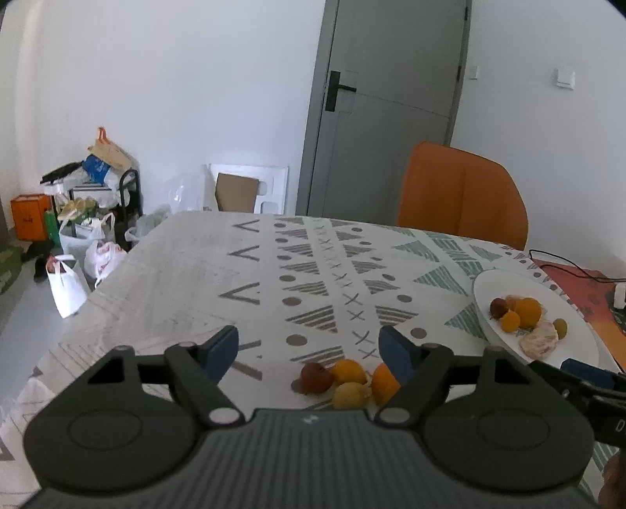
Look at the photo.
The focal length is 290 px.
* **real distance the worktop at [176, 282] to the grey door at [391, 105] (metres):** 1.60
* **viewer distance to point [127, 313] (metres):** 0.24
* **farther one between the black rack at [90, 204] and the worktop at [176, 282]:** black rack
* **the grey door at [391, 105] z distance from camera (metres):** 1.46
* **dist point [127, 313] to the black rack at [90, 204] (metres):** 1.71
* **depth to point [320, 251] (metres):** 0.40
